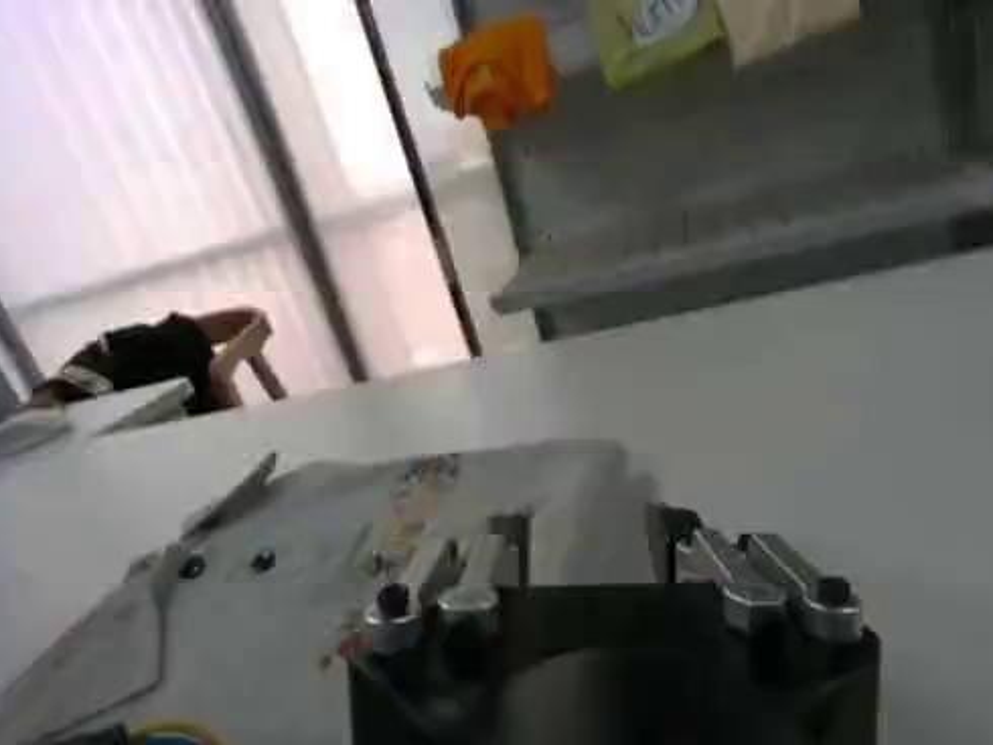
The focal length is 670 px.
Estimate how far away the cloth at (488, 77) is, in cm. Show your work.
Real span ~ 18.8 cm
Edge pixels: (444, 89), (552, 62)
Span in pixels = sqrt((552 - 444)**2 + (89 - 62)**2) = 111 px
Distance = focal length * real span / span in pixels = 670 * 18.8 / 111 = 113.5 cm
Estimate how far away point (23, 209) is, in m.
2.116
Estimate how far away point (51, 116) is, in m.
1.969
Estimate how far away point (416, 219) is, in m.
1.854
